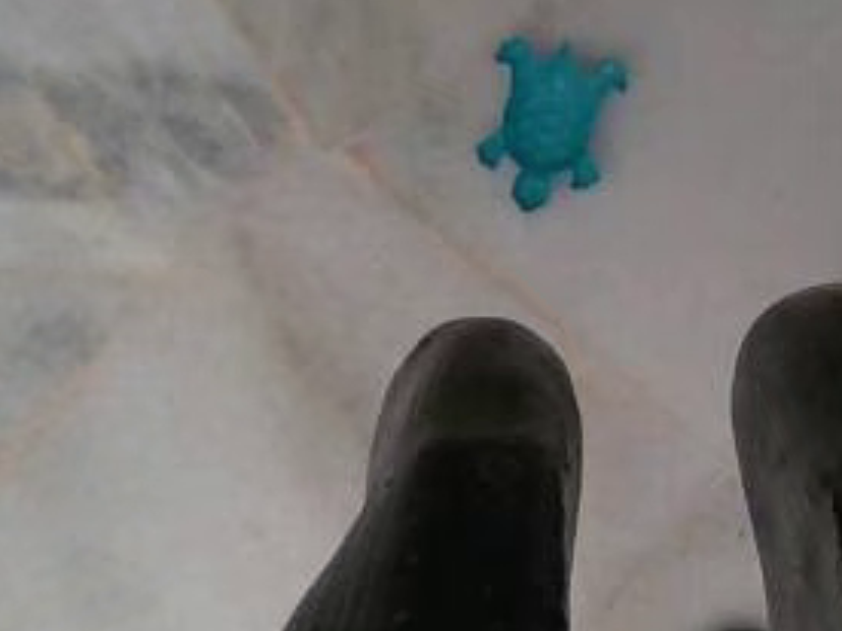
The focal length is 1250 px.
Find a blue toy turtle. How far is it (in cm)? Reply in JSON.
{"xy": [550, 120], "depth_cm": 66.1}
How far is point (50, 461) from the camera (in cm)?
66.3
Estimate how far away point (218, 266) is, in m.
0.67
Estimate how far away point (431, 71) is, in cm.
67.0
